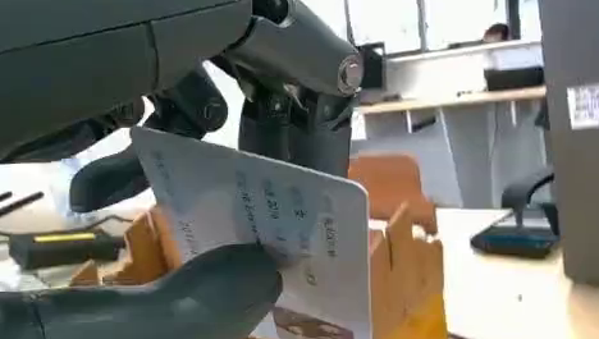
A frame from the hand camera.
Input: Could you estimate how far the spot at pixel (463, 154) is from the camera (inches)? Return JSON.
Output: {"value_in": 97.9}
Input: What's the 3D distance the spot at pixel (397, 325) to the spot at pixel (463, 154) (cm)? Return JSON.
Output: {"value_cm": 233.0}
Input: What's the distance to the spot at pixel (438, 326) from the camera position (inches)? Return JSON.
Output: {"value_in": 11.9}
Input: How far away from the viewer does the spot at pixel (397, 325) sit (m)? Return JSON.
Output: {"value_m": 0.270}
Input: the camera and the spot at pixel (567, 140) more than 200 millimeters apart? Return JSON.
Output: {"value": true}
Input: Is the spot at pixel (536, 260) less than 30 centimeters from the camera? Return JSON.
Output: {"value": false}
